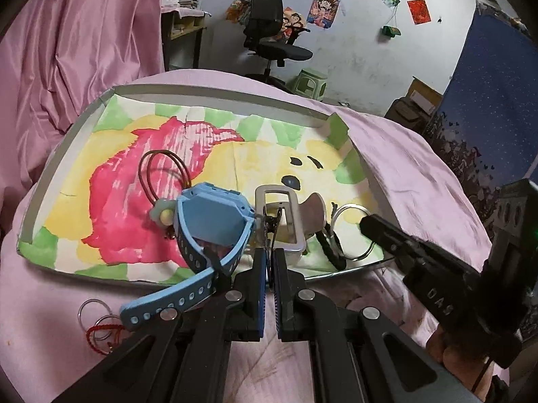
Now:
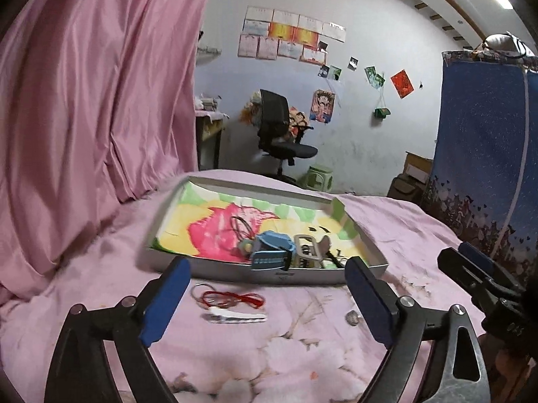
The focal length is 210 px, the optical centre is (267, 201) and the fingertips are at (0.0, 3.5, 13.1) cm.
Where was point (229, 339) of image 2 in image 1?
out of view
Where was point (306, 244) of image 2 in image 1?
[277, 207]
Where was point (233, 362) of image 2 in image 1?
out of view
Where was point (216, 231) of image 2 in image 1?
[132, 176]
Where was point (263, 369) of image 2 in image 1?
out of view
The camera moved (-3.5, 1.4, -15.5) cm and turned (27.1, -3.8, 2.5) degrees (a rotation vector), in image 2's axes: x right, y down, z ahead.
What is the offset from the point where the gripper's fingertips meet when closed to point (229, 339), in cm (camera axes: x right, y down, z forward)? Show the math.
In image 1: out of view, so can't triangulate
Estimated depth ~ 14.6 cm
Right of the camera ~ -3.2 cm
Down from the camera ~ 11.6 cm
Offset = (right, down, depth) - fingertips = (-3.2, 11.6, 14.6) - (0.0, 3.5, 13.1) = (-3.2, 8.1, 1.5) cm
Between the fingers? no
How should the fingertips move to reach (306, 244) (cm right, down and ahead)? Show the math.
In image 1: (277, 207)
Lens distortion: small
With the camera's turn undone = (277, 207) rotated by (-27.1, 3.8, -2.5) degrees = (296, 316)
Parallax in y = 316 - 244 = 72 px
Pixels from centre = 316 - 201 = 115 px
Depth = (focal length * move down - pixels from centre * move ahead) / parallax = (210 * 1.4 - 115 * (-15.5)) / 72 = (294 - (-1782.5)) / 72 = 2076.5 / 72 = 28.8 cm
Right of the camera ~ 5.4 cm
Down from the camera ~ 6.1 cm
Offset = (right, down, depth) - fingertips = (5.4, 6.1, 28.8) - (0.0, 3.5, 13.1) = (5.4, 2.6, 15.7) cm
Between the fingers? no
